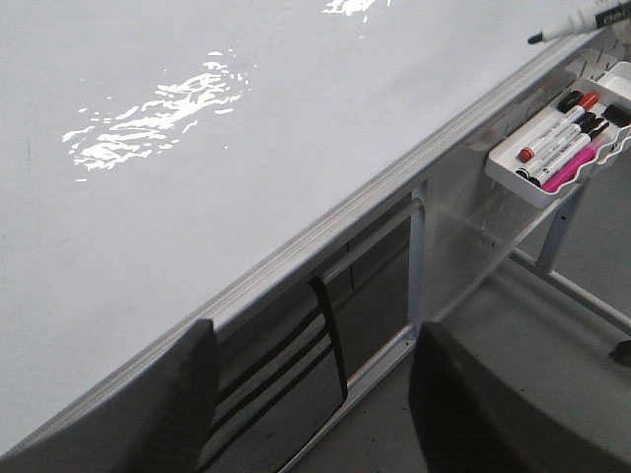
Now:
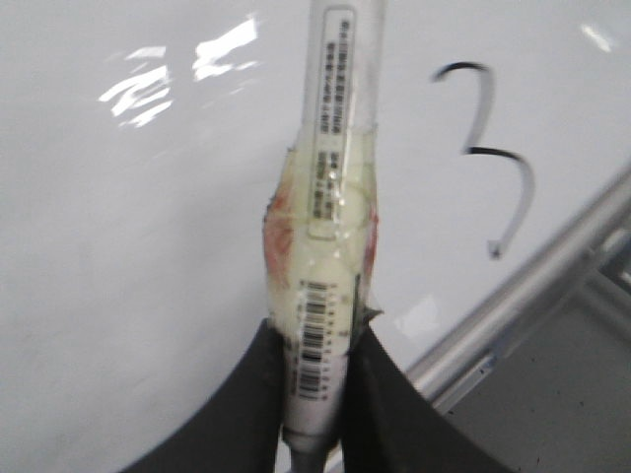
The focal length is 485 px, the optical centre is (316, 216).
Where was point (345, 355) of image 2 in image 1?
moved
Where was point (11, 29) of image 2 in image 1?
out of view
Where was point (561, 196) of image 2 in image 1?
[388, 137]
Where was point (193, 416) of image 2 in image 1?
on the gripper
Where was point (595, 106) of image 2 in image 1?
[407, 74]
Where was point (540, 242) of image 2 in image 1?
[376, 171]
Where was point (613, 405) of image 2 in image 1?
[555, 390]
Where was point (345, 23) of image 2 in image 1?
out of view
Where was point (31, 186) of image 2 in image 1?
out of view
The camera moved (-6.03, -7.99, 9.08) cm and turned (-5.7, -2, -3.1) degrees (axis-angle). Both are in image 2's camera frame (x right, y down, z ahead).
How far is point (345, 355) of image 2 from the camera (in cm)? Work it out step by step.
Same point in image 1: it moved, so can't triangulate
Estimated depth ≈ 9.7 cm
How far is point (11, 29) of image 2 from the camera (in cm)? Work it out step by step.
Same point in image 1: out of view, so can't triangulate
Estimated depth ≈ 14.2 cm
